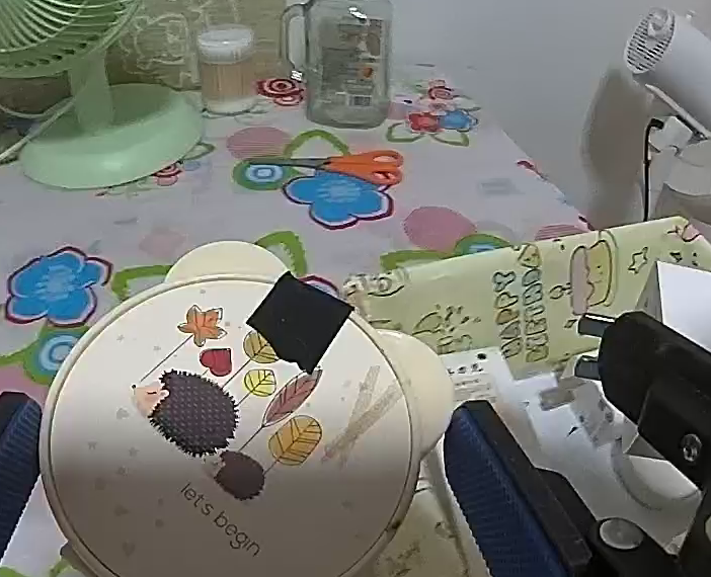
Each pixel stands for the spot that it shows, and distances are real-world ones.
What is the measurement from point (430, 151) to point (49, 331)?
34.0cm

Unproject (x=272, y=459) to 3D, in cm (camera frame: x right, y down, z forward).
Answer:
(-1.4, 3.1, 11.1)

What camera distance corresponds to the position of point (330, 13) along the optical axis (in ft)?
1.582

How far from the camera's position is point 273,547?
4.03 inches

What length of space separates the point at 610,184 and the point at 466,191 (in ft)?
1.825

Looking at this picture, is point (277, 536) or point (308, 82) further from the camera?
point (308, 82)

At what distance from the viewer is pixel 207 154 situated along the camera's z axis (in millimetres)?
508

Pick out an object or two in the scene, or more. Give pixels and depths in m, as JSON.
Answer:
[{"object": "round cream case", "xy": [230, 435], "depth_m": 0.111}, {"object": "desk", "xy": [73, 218], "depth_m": 0.437}]

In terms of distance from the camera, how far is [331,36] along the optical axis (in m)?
0.493

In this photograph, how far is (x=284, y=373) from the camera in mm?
121

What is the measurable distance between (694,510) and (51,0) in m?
0.472

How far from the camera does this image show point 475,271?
26.4 centimetres

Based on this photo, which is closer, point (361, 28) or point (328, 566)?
point (328, 566)

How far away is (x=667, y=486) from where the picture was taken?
0.856ft

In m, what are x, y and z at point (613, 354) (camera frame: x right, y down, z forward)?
(0.051, 0.014, 0.116)

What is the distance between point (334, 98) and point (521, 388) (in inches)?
12.46

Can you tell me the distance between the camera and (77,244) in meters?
0.414

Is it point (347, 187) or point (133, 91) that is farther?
point (133, 91)
